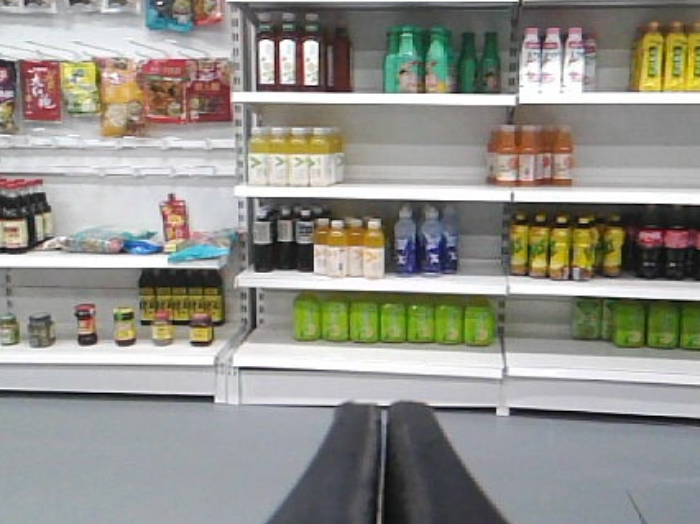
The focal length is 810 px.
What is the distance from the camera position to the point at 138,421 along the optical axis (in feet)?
8.331

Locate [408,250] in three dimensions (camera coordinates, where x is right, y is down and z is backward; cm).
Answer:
(18.6, -3.6, -261.2)

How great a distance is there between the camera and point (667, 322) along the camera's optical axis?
2651 millimetres

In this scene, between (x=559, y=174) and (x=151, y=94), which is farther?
(x=151, y=94)

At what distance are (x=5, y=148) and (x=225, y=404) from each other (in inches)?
48.64

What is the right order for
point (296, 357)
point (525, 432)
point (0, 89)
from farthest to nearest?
point (0, 89)
point (296, 357)
point (525, 432)

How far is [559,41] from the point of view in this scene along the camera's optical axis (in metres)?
2.438

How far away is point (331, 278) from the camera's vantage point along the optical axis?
2.619m

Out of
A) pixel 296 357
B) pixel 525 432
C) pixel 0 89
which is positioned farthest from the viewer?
pixel 0 89

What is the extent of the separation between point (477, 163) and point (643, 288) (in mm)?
694

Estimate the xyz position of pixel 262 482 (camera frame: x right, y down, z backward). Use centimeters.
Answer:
(-23.0, 57.7, -214.4)

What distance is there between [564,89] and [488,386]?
95.0cm

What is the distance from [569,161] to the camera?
2.590 metres

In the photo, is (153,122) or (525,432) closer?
(525,432)

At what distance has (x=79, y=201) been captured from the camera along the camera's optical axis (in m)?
2.997

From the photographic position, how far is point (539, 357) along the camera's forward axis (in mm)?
2624

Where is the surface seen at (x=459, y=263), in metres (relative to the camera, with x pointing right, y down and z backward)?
(0.378, 0.007, -2.813)

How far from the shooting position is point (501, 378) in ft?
8.256

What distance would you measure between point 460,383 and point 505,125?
2.786 ft

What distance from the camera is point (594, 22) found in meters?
2.597

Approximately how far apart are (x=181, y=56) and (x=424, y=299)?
3.887 ft

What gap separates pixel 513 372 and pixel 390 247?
579 millimetres

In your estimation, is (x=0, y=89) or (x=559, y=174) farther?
(x=0, y=89)
